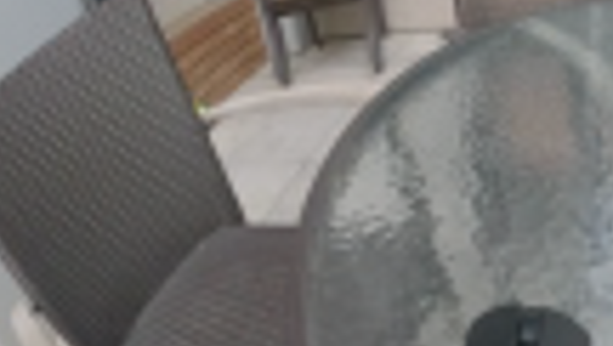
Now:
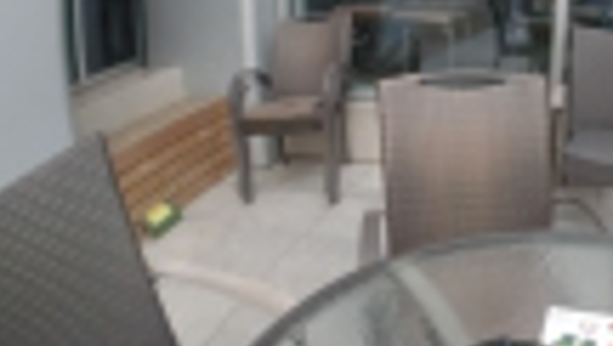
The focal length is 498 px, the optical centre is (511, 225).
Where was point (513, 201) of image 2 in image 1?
hidden
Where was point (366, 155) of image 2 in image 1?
[404, 26]
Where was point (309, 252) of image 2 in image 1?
hidden
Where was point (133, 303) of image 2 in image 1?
[185, 158]
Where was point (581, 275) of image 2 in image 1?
out of view
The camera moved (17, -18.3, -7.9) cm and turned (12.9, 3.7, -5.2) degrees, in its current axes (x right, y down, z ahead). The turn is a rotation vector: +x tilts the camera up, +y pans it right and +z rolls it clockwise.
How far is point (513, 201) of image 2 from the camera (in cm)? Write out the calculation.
Same point in image 1: hidden, so can't triangulate
Depth ≈ 146.1 cm
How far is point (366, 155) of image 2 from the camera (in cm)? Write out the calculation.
Same point in image 1: (404, 26)
Lens distortion: too large to triangulate
Depth ≈ 308.5 cm
